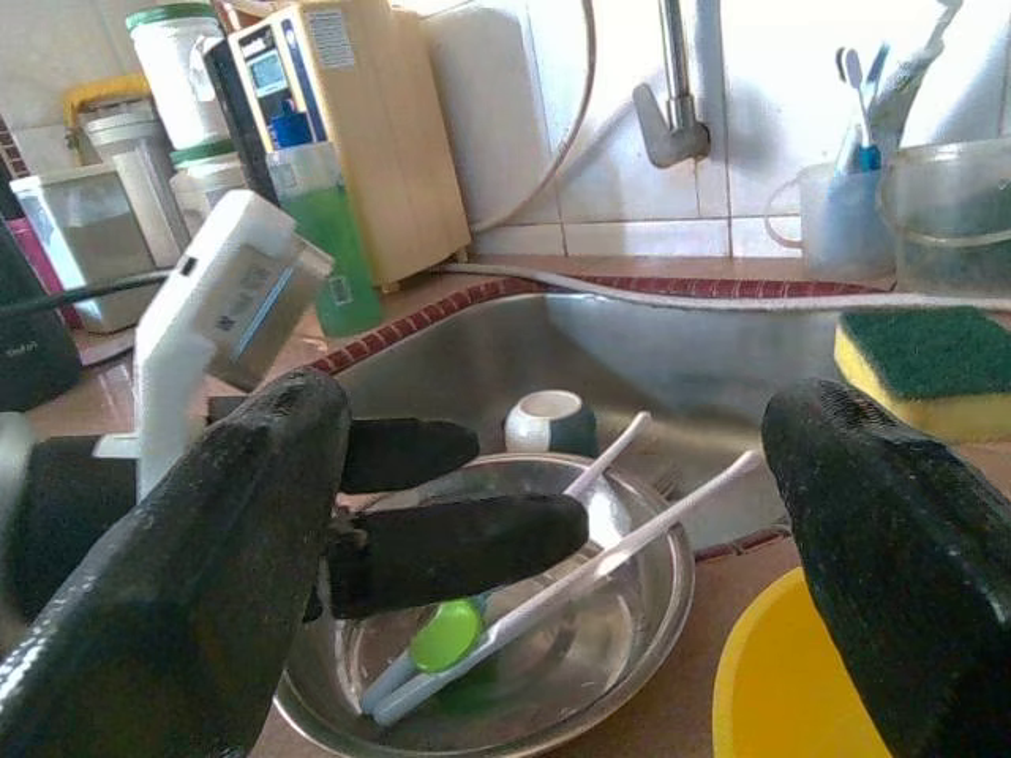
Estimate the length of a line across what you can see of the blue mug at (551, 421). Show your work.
Real size ≈ 7.1 cm
Endpoints: (508, 418), (595, 425)
Apparent size = √((595 - 508)² + (425 - 418)²) = 87 px
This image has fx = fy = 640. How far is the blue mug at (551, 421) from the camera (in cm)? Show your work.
Distance from the camera = focal length × real size / apparent size = 640 × 7.1 / 87 = 52.2 cm
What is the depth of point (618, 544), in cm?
21.3
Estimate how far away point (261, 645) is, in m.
0.069
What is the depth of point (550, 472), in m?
0.273
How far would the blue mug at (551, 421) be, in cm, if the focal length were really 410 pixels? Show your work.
Distance from the camera = focal length × real size / apparent size = 410 × 7.1 / 87 = 33.5 cm
